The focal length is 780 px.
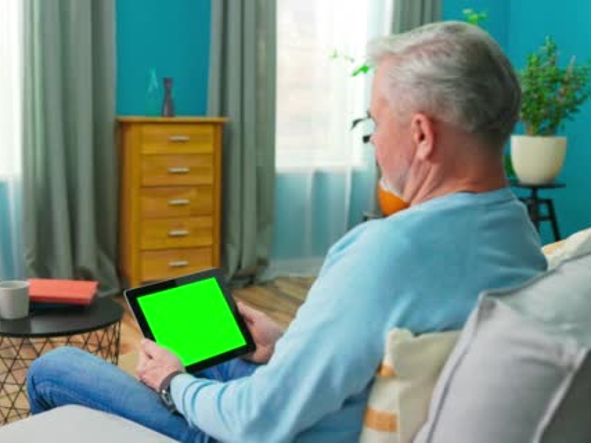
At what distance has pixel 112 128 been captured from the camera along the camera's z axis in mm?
3822

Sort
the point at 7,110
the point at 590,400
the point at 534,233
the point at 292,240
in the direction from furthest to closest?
the point at 292,240 → the point at 7,110 → the point at 534,233 → the point at 590,400

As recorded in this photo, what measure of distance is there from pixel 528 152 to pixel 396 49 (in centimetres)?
339

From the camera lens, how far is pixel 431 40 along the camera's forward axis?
1021 millimetres

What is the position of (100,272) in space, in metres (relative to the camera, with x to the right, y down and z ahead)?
(-0.99, 0.26, 3.90)

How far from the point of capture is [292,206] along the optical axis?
4.64m

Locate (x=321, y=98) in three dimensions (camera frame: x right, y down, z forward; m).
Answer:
(0.15, -0.72, 4.58)

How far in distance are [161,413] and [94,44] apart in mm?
2851

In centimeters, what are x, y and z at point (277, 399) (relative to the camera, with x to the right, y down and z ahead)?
(-2, 23, 99)

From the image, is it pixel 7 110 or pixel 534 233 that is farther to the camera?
pixel 7 110

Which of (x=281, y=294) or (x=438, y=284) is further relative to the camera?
(x=281, y=294)

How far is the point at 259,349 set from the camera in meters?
1.48

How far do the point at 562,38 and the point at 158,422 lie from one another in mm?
4228

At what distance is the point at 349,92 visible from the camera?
4.64 m

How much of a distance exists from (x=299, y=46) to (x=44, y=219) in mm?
1745

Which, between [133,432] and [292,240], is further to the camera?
[292,240]

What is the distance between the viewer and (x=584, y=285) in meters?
0.83

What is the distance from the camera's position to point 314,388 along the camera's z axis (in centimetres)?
96

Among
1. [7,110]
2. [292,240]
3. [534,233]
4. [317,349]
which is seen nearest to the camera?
[317,349]

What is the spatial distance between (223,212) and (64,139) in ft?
3.17

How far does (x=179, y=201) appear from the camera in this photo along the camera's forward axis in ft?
12.5

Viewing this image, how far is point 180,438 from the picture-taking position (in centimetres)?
125

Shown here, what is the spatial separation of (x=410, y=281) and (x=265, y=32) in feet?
11.1
